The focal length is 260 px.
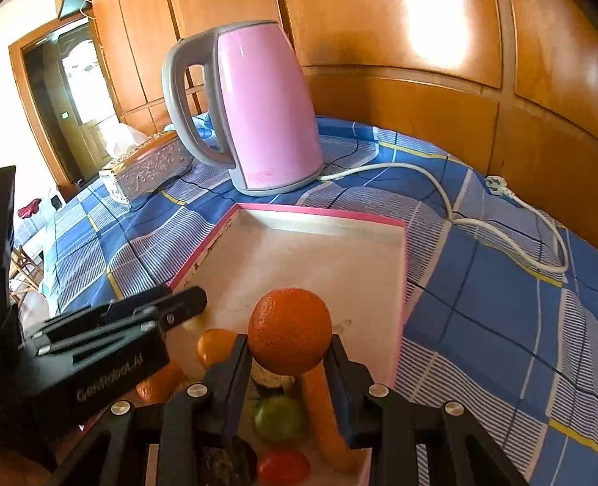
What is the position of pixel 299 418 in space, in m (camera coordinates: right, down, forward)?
(0.001, 0.097, 0.121)

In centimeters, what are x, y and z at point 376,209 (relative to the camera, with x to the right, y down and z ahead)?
(8.6, -3.8, 28.0)

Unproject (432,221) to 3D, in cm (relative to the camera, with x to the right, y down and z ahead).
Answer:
(14.0, -2.5, 24.8)

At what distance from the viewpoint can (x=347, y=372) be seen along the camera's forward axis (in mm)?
83

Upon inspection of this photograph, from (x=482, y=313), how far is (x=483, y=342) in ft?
0.10

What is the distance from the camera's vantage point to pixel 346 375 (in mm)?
82

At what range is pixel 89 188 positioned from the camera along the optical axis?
0.65 m

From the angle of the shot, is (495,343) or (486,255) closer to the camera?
(495,343)

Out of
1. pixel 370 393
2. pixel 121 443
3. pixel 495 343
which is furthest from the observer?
pixel 495 343

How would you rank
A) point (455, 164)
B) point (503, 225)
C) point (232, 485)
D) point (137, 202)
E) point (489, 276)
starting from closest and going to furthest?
point (232, 485)
point (489, 276)
point (503, 225)
point (455, 164)
point (137, 202)

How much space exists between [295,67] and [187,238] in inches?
9.96

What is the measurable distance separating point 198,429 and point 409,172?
1.264 ft

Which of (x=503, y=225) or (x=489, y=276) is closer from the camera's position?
(x=489, y=276)

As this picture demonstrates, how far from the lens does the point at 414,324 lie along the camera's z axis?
0.610 feet

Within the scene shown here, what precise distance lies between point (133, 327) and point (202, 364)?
7.3cm

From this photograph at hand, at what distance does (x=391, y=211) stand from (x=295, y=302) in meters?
0.21

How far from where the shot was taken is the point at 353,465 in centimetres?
10.5

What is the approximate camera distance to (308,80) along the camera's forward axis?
1.423 feet

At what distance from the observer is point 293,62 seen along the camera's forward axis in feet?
0.87

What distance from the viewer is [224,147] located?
31.0cm

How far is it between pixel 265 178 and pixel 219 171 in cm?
17.2

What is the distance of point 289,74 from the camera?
10.53 inches

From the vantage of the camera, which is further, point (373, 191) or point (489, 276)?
point (373, 191)
